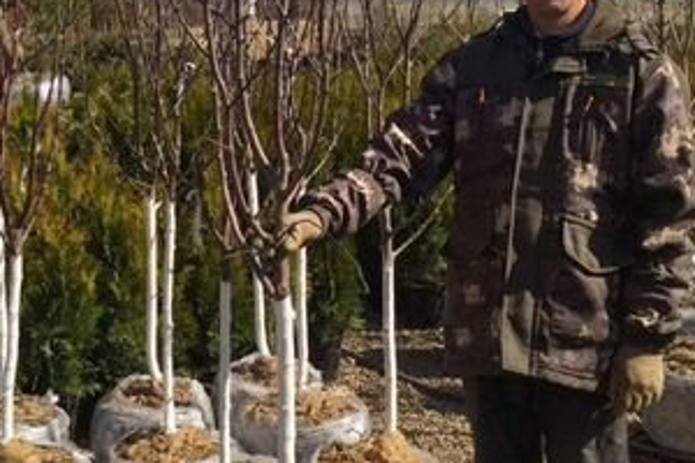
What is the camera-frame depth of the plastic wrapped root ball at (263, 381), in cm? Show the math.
Edges: (232, 408), (321, 372)
Real size across the view ≈ 34.2 cm
Size in the image = sqrt((321 - 232)^2 + (408 - 372)^2) = 96 px
Focal length ≈ 1100 px
Depth = focal length * real size / size in the image = 1100 * 34.2 / 96 = 391.9 cm
